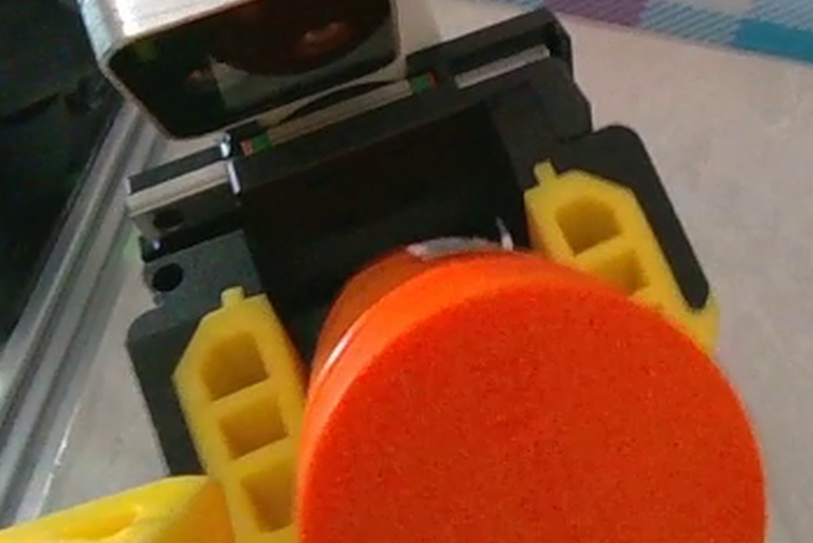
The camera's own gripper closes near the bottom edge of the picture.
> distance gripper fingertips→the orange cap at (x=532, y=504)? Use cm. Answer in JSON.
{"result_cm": 0.6}
